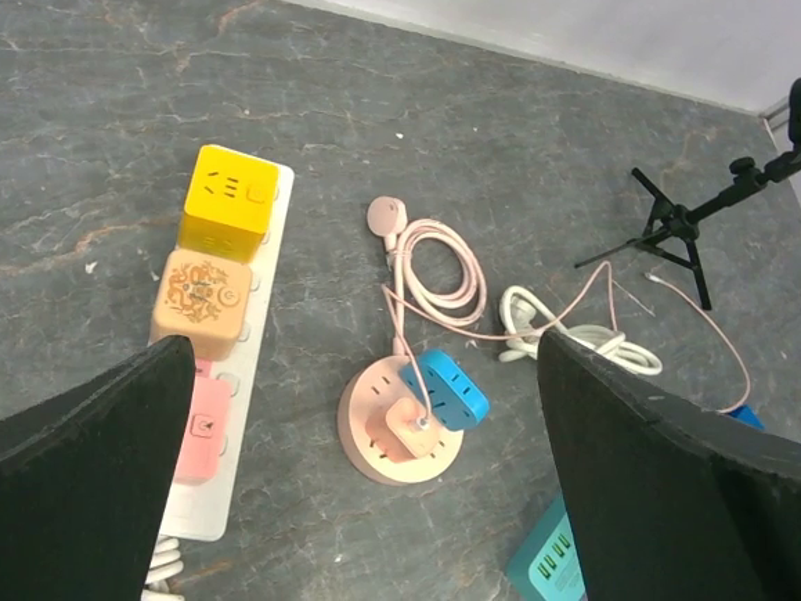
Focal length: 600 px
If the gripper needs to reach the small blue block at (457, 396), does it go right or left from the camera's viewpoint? right
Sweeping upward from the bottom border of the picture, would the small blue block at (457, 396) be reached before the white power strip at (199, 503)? no
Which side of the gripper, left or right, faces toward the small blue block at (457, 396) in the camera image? right
